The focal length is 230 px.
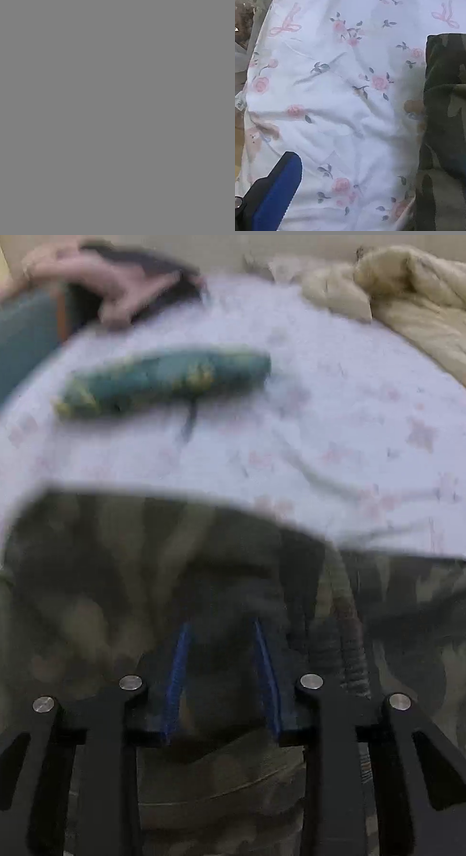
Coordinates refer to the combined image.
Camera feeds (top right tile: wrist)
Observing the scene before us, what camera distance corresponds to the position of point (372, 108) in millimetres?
257

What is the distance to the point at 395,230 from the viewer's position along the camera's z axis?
8.42 inches

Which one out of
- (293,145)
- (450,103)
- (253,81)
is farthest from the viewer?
(253,81)

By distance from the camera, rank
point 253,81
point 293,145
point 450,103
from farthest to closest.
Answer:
point 253,81 → point 293,145 → point 450,103

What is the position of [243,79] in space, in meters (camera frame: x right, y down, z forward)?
(-0.368, -0.111, 0.715)

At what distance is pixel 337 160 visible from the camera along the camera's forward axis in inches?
9.24

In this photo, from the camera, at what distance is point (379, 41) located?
0.950 ft

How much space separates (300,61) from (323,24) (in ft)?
0.21

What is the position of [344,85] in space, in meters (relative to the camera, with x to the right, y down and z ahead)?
(-0.007, -0.035, 0.263)

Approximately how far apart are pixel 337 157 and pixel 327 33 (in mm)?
159

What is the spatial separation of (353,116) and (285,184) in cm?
16.1

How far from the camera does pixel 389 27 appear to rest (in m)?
0.30

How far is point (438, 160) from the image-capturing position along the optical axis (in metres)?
0.20

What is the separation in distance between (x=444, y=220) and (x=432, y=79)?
0.14 meters

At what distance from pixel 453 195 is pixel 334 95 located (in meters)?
0.16

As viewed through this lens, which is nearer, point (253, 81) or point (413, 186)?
point (413, 186)

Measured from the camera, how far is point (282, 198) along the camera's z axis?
9.2 cm

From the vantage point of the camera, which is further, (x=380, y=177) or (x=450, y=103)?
(x=380, y=177)

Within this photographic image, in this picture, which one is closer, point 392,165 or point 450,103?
point 450,103

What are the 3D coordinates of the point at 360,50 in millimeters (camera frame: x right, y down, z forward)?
(13, -82, 282)

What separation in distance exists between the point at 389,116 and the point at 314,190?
4.55 inches

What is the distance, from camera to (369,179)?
0.769 feet

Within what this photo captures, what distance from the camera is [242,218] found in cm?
6.9
